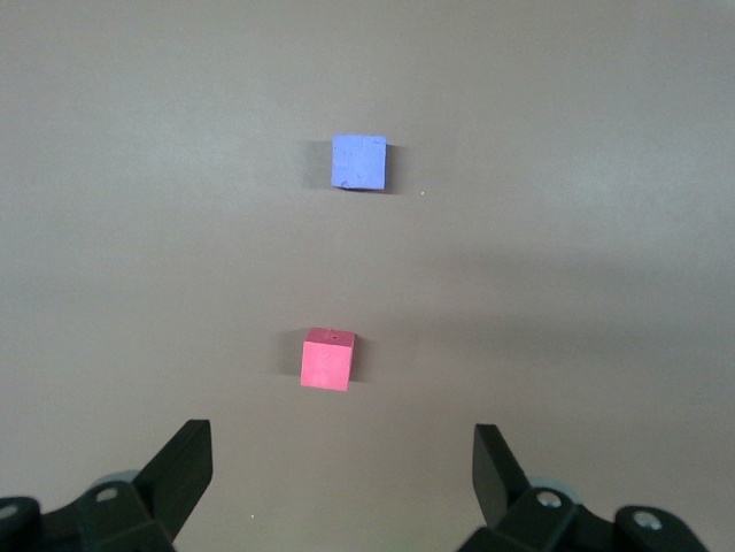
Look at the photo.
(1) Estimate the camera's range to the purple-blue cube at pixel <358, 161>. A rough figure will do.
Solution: around 20 in
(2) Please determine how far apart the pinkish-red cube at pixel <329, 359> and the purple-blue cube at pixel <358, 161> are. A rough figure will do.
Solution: around 9 in
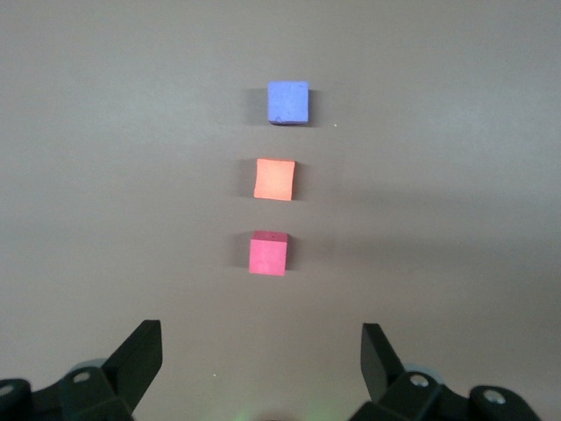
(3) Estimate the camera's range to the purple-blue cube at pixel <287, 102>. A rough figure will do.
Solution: around 20 in
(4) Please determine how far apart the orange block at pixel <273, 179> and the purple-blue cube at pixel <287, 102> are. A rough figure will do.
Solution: around 5 in
